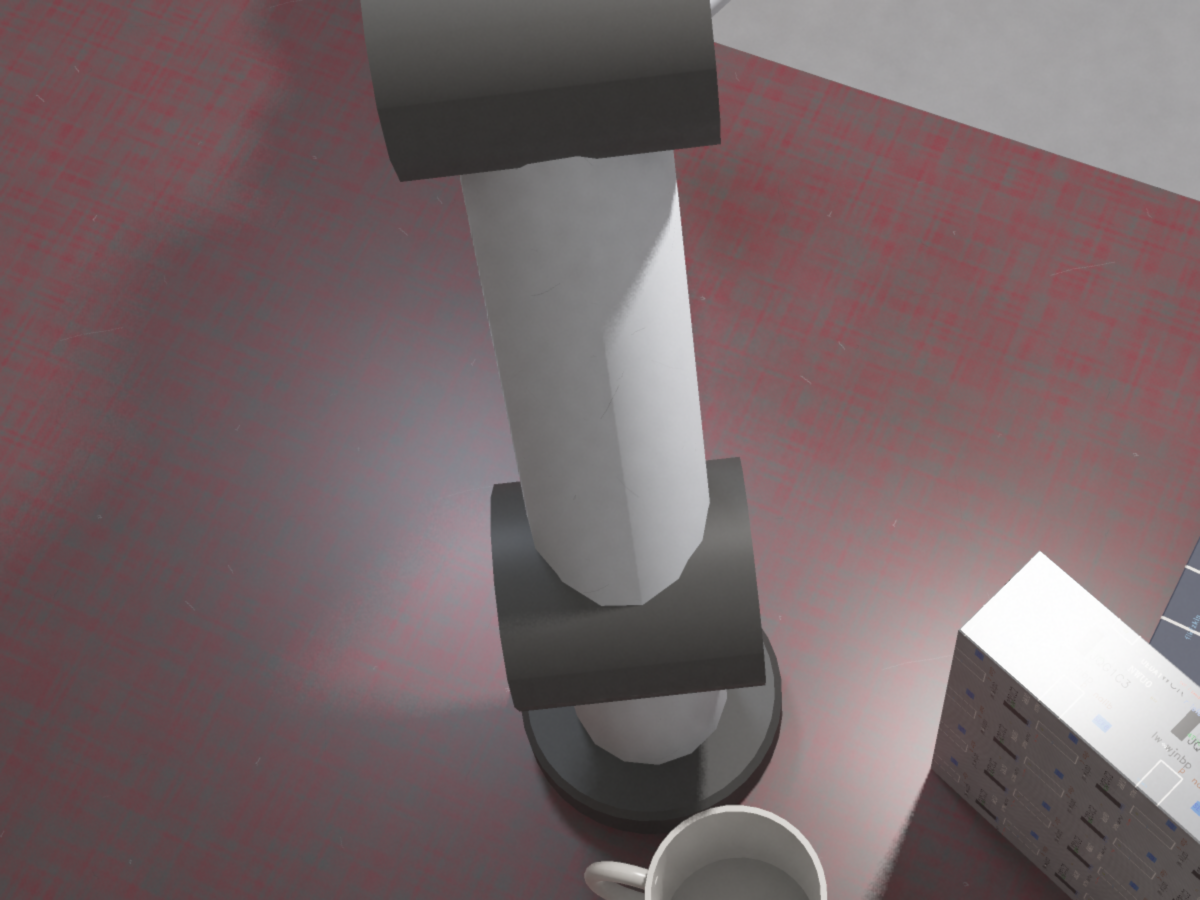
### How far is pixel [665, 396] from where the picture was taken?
0.865 metres

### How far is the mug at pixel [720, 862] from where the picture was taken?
1.127 metres

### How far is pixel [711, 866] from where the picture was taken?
1.126 metres

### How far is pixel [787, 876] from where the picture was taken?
1.120 metres

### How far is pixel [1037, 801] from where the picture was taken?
1.033 metres

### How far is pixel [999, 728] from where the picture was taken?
0.999 metres

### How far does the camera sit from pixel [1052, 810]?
1.024 metres

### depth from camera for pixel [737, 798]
1.133 metres

